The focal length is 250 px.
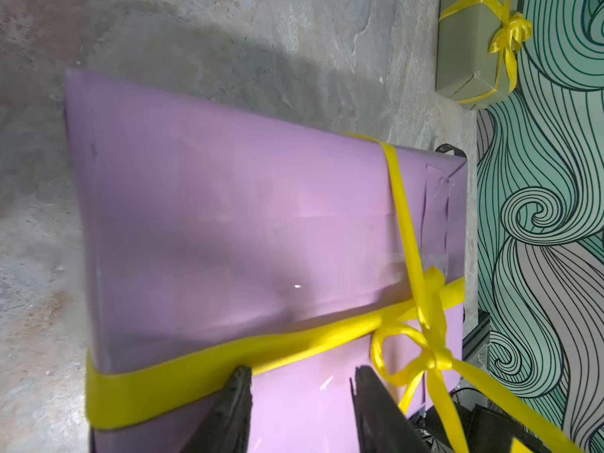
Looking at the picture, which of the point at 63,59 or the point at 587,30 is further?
the point at 587,30

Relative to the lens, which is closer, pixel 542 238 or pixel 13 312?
pixel 13 312

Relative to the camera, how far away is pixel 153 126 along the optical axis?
7.9 centimetres

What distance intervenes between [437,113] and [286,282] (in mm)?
440

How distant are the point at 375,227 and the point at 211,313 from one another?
93 mm

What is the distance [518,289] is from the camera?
0.58 metres

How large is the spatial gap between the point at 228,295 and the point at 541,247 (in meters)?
0.70

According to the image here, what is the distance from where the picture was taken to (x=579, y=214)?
19.34 inches

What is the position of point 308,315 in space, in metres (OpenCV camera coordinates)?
(0.003, 0.038, 0.116)

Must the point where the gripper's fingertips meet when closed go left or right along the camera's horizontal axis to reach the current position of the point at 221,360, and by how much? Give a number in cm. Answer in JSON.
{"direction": "left", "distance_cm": 2.9}

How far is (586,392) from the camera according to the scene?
51.7 cm

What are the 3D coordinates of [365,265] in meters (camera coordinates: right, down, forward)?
(0.034, 0.020, 0.137)

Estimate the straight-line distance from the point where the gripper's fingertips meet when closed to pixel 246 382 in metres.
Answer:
0.02

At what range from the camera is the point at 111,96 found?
7.3 centimetres

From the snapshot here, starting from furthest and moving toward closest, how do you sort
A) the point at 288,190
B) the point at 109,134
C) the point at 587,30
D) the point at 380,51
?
the point at 587,30, the point at 380,51, the point at 288,190, the point at 109,134

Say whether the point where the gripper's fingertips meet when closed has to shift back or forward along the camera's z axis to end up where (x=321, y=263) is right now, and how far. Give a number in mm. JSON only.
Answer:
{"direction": "forward", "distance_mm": 25}

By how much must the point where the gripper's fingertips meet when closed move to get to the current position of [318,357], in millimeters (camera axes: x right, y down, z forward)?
(8, 8, 29)

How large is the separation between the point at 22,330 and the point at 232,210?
6.55 inches

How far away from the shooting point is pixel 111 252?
0.238ft

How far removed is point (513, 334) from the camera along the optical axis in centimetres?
59.6

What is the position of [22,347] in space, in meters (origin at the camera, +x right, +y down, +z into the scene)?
(-0.169, 0.068, 0.151)

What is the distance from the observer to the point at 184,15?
19.8 cm

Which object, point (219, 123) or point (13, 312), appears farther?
point (13, 312)

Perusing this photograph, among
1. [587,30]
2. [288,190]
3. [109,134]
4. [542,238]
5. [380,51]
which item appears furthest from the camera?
[542,238]

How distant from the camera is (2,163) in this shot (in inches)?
5.69

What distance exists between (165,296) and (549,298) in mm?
749

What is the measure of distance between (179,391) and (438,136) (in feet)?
1.58
